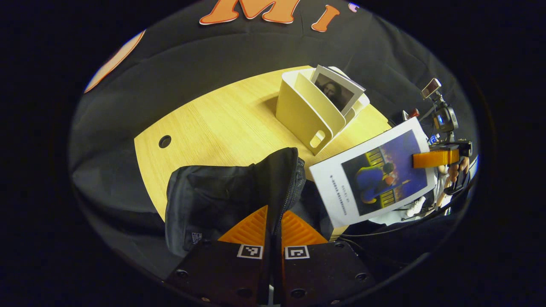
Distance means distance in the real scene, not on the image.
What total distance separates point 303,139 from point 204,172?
12.71 inches

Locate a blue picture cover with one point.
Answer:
(375, 175)

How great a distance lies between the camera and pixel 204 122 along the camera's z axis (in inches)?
18.02

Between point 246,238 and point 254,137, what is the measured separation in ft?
1.302

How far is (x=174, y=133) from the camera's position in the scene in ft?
1.404

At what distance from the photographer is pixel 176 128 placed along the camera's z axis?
1.433ft

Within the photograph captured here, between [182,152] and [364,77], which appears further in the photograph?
[364,77]

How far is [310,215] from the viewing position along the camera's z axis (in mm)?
300

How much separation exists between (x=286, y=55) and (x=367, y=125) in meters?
0.589

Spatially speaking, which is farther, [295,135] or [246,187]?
[295,135]

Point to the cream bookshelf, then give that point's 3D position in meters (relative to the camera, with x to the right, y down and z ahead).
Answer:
(307, 115), at (0.099, -0.129, 0.348)

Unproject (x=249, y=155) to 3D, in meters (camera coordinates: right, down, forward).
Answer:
(-0.067, -0.005, 0.419)

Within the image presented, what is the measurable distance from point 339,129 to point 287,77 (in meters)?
0.245

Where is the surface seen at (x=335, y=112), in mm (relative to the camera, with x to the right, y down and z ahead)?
(189, -148, 353)

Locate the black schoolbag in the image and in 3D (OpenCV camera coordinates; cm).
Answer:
[213,192], at (-14.6, 10.2, 31.2)

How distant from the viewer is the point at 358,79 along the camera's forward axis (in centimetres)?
77.4

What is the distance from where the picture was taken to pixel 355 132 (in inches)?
20.37

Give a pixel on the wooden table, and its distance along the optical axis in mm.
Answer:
(204,123), 456 mm

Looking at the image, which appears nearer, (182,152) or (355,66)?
(182,152)

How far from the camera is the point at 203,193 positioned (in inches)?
12.05

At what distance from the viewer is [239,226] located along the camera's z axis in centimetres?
9.5
